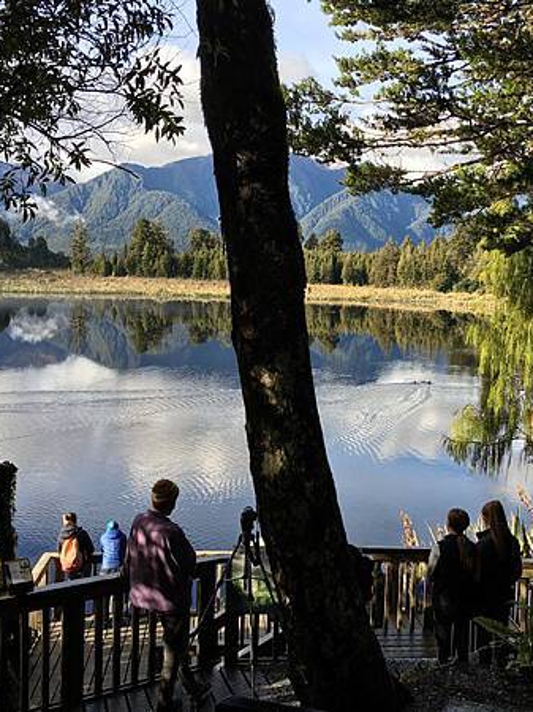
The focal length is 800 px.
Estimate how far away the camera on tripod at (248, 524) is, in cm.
418.4
